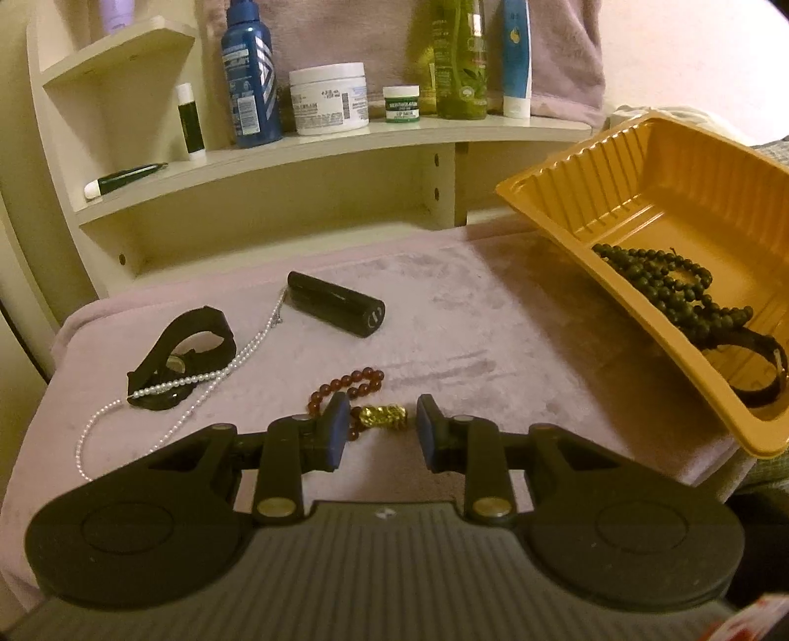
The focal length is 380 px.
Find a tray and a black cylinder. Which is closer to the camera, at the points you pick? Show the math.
Tray: pixel (641, 207), depth ≈ 26.4 cm
Black cylinder: pixel (335, 302), depth ≈ 21.7 cm
Comparison: 21.7 < 26.4
Closer to the camera: black cylinder
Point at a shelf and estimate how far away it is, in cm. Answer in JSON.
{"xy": [344, 142], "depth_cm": 24.4}
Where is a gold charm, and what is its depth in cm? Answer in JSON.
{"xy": [382, 416], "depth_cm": 16.0}
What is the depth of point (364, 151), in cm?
33.4
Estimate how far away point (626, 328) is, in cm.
19.8
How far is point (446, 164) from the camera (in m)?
0.295
